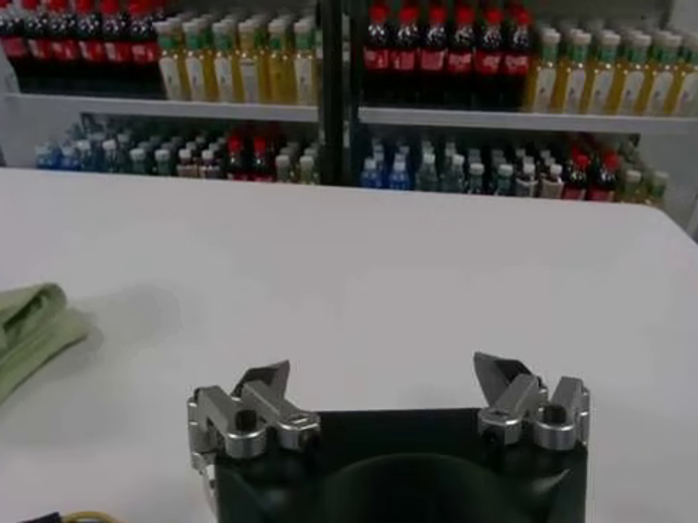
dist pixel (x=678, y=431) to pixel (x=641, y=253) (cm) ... 24.2
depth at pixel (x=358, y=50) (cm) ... 121.6
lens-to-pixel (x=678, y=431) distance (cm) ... 29.4
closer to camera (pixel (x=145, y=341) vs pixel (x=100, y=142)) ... pixel (x=145, y=341)
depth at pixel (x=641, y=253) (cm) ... 48.2
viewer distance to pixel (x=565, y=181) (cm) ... 127.4
